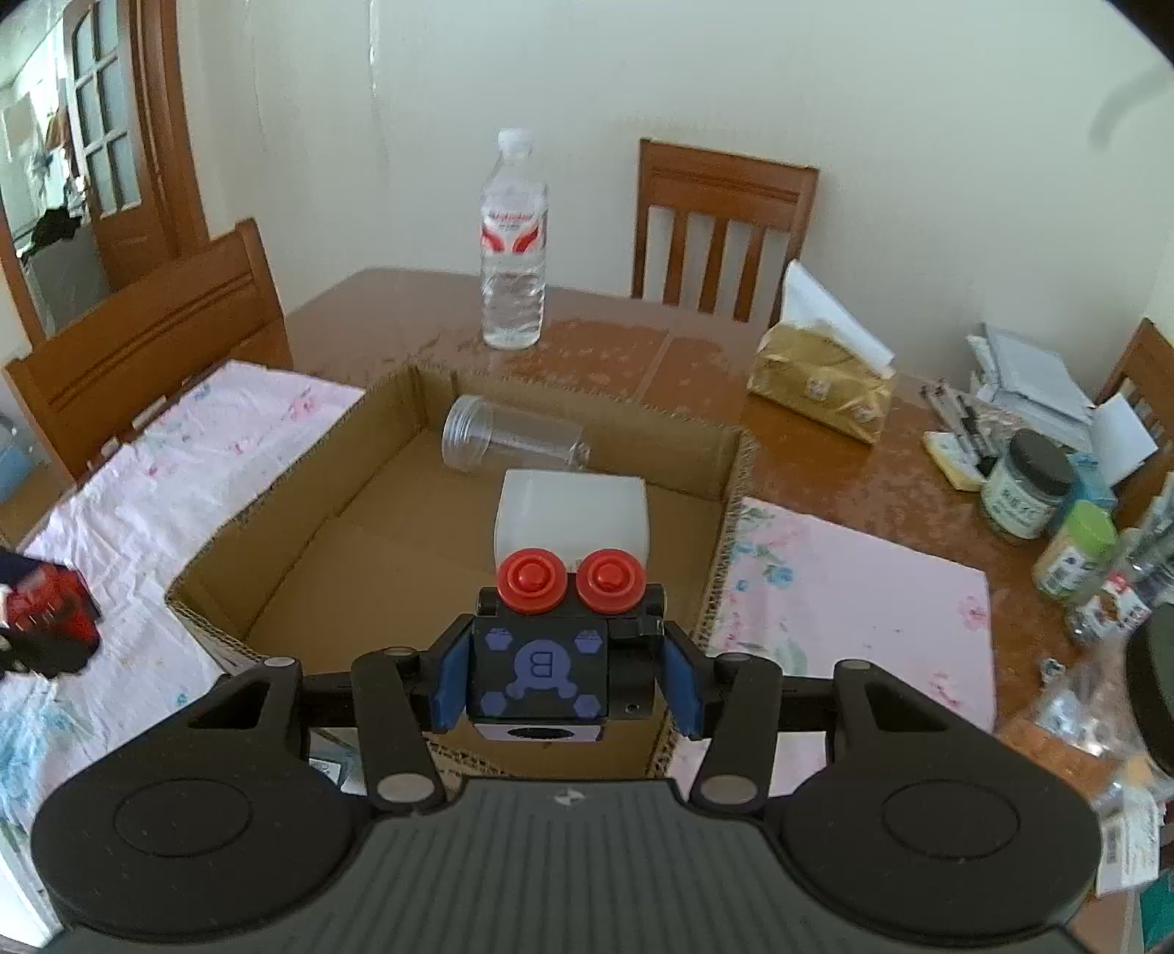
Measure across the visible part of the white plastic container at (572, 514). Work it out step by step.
True size ≈ 8.2 cm
Opposite edges: (497, 517), (647, 526)
Size in the image = √((647 - 497)² + (526 - 517)²) = 150 px
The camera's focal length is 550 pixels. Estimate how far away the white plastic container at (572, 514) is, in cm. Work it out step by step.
Depth = focal length × true size / size in the image = 550 × 8.2 / 150 = 30.1 cm
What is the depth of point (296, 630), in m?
0.286
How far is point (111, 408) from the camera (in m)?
0.470
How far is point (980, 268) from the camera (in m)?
0.886
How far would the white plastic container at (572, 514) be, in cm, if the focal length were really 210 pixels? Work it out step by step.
Depth = focal length × true size / size in the image = 210 × 8.2 / 150 = 11.5 cm
